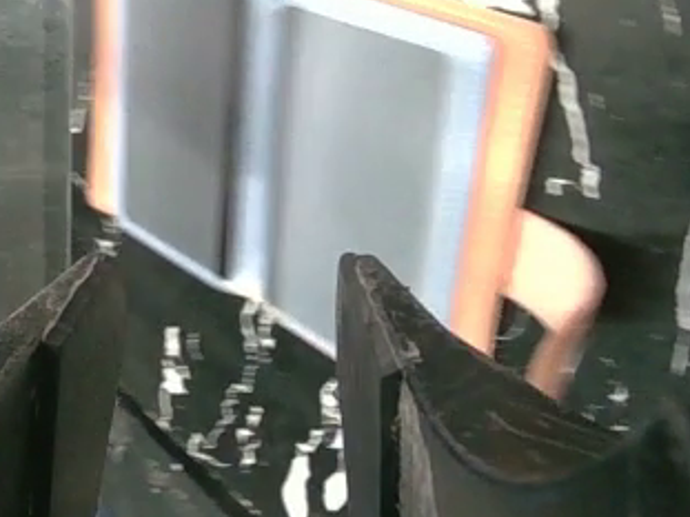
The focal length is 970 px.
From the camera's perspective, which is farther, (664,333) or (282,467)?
(282,467)

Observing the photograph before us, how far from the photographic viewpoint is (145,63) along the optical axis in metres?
0.278

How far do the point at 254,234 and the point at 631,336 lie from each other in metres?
0.106

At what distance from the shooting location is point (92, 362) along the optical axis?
0.389 feet

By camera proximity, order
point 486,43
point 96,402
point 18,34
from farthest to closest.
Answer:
point 486,43 > point 18,34 > point 96,402

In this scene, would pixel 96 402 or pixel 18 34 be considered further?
pixel 18 34

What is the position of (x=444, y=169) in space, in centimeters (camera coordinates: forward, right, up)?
(21.4, 2.2, 2.0)

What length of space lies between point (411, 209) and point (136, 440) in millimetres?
194

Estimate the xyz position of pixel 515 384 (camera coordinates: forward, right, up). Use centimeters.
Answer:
(9.6, 1.6, -1.2)

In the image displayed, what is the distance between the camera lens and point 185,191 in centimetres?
28.2

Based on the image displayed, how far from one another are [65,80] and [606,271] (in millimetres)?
117

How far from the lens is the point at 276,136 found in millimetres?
249

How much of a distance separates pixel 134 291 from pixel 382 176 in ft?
0.476

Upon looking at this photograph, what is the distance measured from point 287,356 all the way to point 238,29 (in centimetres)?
9.9

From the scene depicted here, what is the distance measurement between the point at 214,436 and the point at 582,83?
0.188m

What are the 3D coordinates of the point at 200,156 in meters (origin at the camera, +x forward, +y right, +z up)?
(0.271, -0.042, 0.029)

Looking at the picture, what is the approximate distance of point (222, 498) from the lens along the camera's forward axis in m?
0.340

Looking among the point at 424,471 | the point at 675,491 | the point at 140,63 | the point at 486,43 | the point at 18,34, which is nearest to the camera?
the point at 675,491

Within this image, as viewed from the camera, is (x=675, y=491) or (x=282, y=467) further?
(x=282, y=467)

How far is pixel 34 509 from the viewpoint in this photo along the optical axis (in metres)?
0.092

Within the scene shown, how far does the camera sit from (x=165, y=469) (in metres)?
0.363

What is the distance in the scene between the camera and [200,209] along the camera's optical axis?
27.8cm

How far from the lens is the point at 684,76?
18.1 cm
